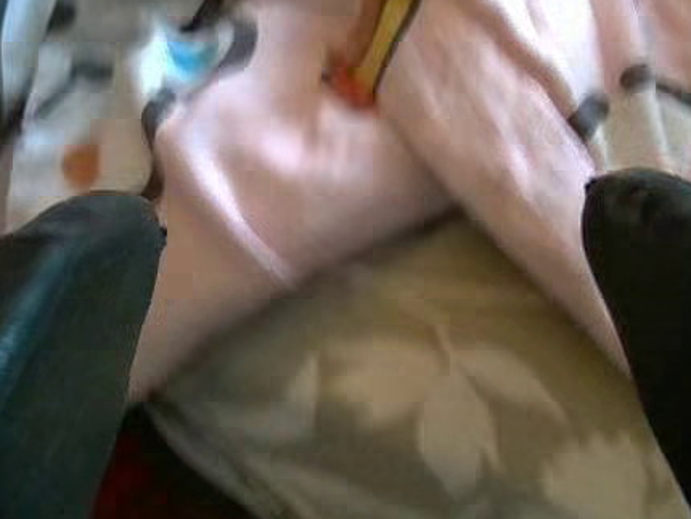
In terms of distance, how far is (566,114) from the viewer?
0.733 ft

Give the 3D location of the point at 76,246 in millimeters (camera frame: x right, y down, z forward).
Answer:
(-30, -1, 72)

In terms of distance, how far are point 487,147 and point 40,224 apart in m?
0.167

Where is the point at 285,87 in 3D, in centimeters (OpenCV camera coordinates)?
(-2.4, -6.7, 25.2)

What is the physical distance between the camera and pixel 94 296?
74 millimetres

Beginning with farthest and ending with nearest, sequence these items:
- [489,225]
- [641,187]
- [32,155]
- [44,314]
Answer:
[32,155] > [489,225] > [641,187] > [44,314]

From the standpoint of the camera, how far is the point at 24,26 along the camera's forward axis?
0.935 feet

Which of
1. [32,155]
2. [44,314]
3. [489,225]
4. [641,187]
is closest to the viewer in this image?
[44,314]

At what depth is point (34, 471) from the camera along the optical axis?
0.210 feet

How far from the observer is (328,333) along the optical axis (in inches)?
9.95

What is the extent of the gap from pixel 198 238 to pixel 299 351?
0.202 ft

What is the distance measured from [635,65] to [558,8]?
37mm

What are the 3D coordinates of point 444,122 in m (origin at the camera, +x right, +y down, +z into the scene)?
(0.035, -0.048, 0.226)

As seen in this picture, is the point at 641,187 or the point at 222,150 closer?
the point at 641,187

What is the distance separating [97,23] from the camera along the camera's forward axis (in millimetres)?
286

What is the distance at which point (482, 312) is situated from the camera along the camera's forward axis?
235 mm

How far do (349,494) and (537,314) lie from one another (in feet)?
0.402

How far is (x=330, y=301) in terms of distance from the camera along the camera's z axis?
0.253 metres

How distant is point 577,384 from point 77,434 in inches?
7.33

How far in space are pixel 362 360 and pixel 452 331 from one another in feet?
0.121

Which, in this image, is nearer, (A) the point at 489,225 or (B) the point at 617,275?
(B) the point at 617,275

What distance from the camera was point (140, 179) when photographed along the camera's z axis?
0.243 meters

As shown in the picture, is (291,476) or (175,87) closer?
(175,87)
